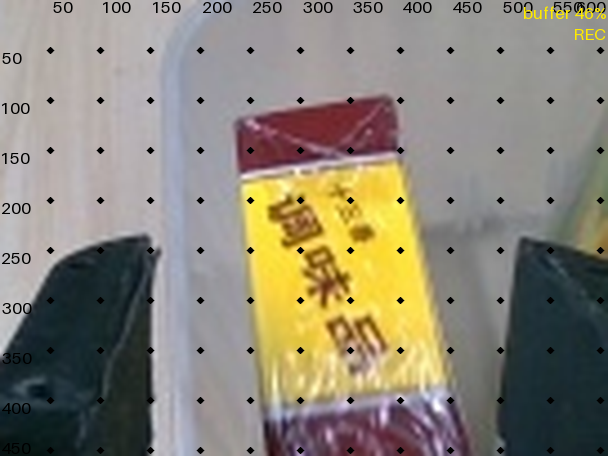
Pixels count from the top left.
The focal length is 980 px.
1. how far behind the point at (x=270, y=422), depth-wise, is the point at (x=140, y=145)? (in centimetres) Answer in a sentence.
How much farther the point at (x=140, y=145) is than the point at (x=270, y=422) from the camera: 19.0 cm.
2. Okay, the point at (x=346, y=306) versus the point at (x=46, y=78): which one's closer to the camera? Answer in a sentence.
Of the point at (x=346, y=306) and the point at (x=46, y=78), the lower depth value goes to the point at (x=346, y=306).
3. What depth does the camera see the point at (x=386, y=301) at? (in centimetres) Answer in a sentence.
The point at (x=386, y=301) appears at a camera distance of 12.1 cm.
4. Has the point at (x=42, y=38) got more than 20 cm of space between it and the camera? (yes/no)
Yes.
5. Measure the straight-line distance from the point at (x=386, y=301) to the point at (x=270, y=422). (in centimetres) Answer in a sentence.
The actual distance between the point at (x=386, y=301) and the point at (x=270, y=422) is close to 2.1 cm.
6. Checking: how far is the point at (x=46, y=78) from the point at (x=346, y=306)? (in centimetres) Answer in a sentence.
The vector from the point at (x=46, y=78) to the point at (x=346, y=306) has a length of 22.9 cm.
